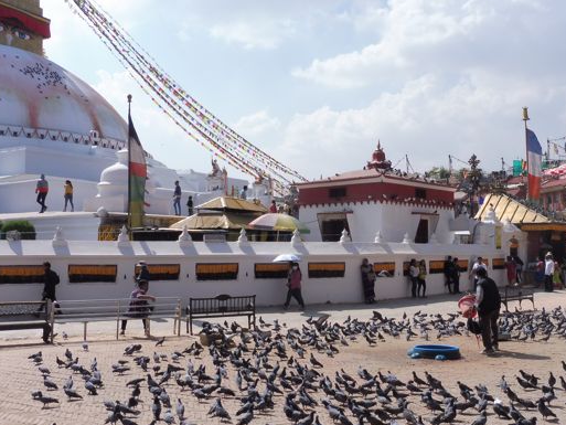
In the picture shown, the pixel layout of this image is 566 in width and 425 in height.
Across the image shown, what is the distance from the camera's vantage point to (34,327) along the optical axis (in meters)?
14.9

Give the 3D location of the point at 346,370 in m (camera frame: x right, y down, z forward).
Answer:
(1.17, 2.88, 12.14)

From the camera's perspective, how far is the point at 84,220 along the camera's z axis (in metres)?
29.2

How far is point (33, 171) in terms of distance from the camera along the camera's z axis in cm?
3925

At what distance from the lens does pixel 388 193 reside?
32.1 metres

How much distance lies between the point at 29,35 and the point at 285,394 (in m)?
49.4

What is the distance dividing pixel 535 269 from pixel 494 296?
807 inches

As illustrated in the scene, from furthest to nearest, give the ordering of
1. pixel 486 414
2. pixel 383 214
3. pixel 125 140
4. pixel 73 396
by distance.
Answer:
pixel 125 140 → pixel 383 214 → pixel 73 396 → pixel 486 414

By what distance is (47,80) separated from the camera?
1869 inches

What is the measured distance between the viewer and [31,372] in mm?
11747

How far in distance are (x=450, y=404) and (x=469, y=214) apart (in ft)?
112

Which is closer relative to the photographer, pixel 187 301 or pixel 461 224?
pixel 187 301

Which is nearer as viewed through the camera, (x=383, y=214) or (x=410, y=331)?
(x=410, y=331)

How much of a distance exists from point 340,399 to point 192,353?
526 cm

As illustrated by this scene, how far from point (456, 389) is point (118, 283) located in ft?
41.0

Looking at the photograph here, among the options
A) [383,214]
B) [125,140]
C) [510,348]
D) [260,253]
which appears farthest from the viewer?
[125,140]

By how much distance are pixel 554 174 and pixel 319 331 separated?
193ft

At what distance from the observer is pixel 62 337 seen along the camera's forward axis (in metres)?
15.9

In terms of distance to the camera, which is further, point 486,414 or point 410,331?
point 410,331

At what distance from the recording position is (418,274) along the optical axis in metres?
25.9

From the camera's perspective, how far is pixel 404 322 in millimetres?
17836

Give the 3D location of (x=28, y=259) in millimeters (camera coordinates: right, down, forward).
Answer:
(-7043, 1314, 18773)

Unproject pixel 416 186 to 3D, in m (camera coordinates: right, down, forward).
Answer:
(6.80, -1.35, 33.73)
